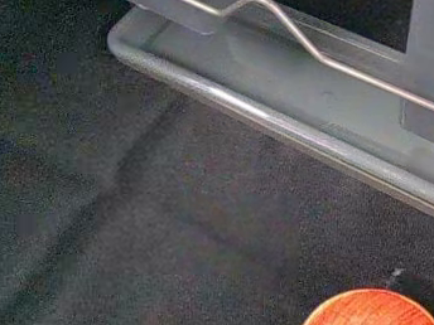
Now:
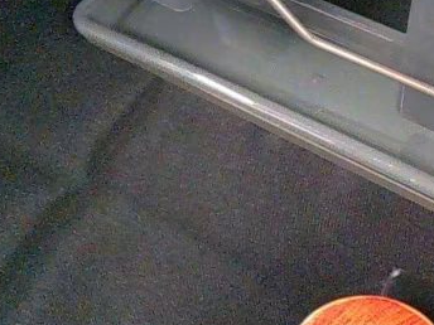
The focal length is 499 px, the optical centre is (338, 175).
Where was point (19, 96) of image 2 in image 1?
[56, 109]
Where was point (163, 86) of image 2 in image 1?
[187, 101]
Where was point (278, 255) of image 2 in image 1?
[290, 255]
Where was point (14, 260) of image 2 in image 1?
[50, 257]
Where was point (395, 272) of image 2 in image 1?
[397, 271]
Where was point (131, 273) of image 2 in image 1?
[156, 271]
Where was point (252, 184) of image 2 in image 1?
[268, 190]
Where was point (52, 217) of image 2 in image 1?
[85, 219]
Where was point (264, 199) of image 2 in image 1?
[278, 204]
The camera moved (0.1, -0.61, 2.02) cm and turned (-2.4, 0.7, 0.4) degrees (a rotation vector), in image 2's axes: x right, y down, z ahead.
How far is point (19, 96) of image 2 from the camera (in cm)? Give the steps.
Match in image 1: (56, 109)
Lens distortion: small
Without the rotation = (56, 109) rotated by (2.4, -0.7, -0.4) degrees = (46, 89)
Shift in x = 46 - 19 = 27 px
Pixels from centre = 46 - 338 = -292 px
Depth = (focal length * move right - pixels from centre * move ahead) / shift = (499 * 0.1 - (-292) * 2.02) / 27 = (49.9 - (-589.84)) / 27 = 639.74 / 27 = 23.7 cm
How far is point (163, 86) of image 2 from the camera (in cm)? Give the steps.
Match in image 1: (187, 101)
Lens distortion: small
Without the rotation = (187, 101) rotated by (2.4, -0.7, -0.4) degrees = (179, 80)
Shift in x = 179 - 163 = 16 px
Pixels from centre = 179 - 338 = -159 px
Depth = (focal length * move right - pixels from centre * move ahead) / shift = (499 * 0.1 - (-159) * 2.02) / 16 = (49.9 - (-321.18)) / 16 = 371.08 / 16 = 23.2 cm
